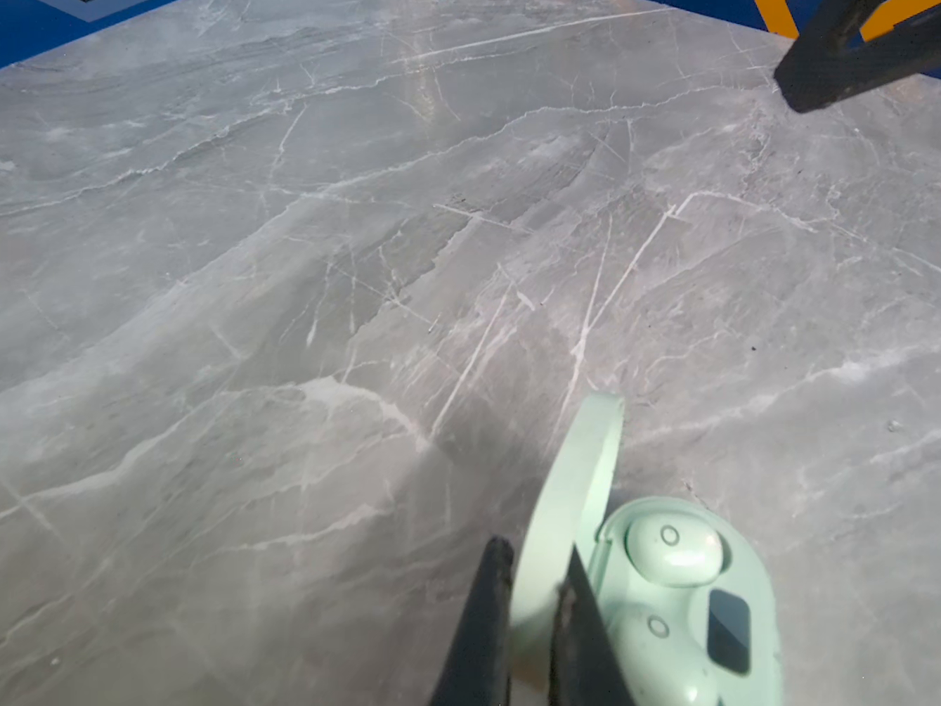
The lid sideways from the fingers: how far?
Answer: right 0.8 centimetres
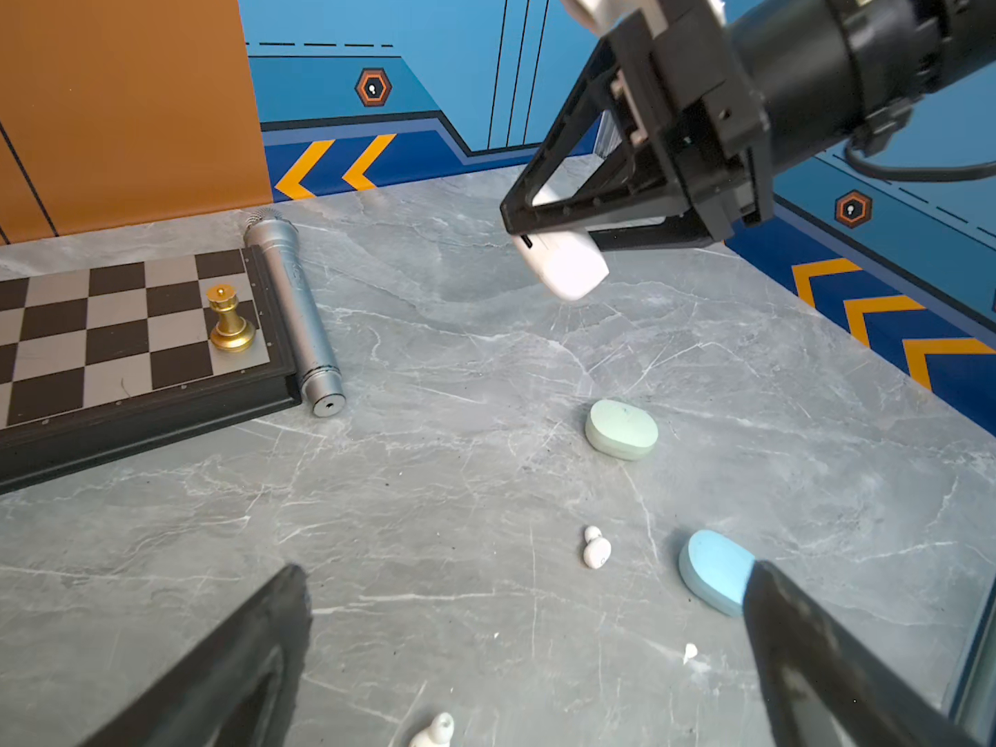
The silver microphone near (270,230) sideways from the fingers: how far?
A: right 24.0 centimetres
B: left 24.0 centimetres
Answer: B: left 24.0 centimetres
